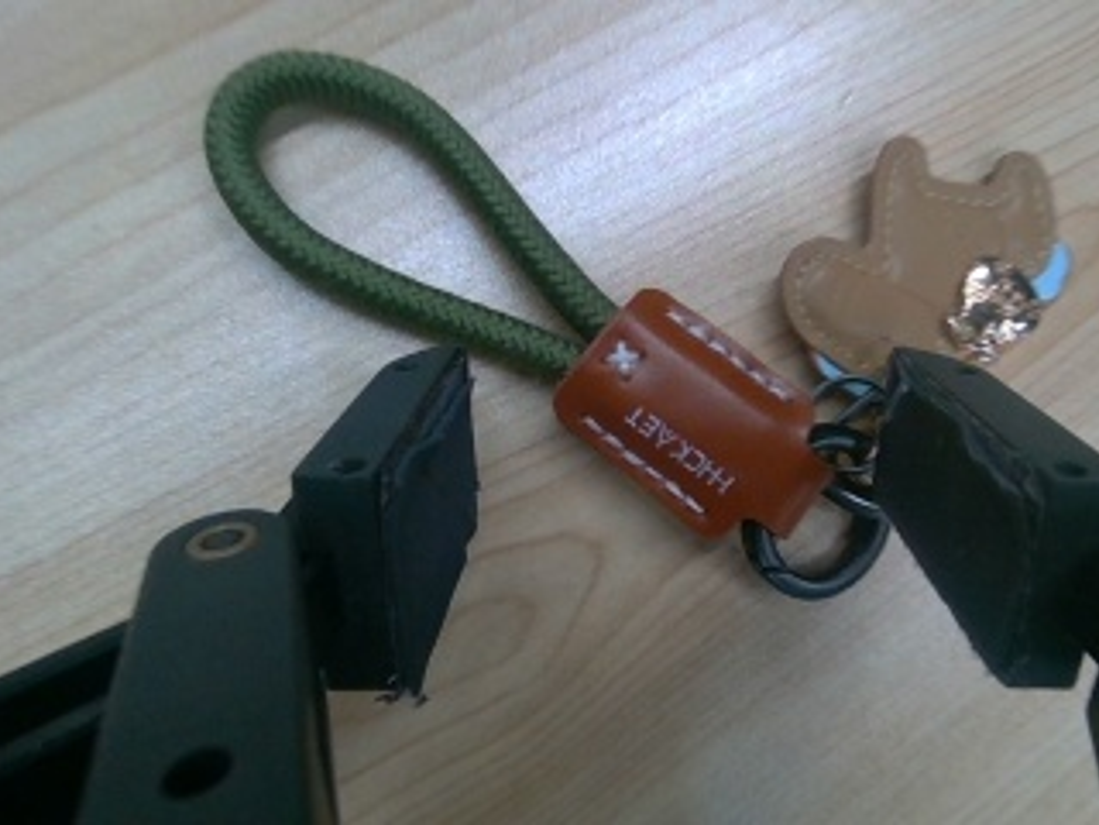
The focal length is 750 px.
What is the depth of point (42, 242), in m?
0.106
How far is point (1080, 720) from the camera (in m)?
0.127
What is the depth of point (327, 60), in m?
0.111
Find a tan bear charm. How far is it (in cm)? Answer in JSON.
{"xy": [939, 290], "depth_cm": 12.6}
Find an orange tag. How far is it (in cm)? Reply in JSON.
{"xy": [671, 400], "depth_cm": 10.7}
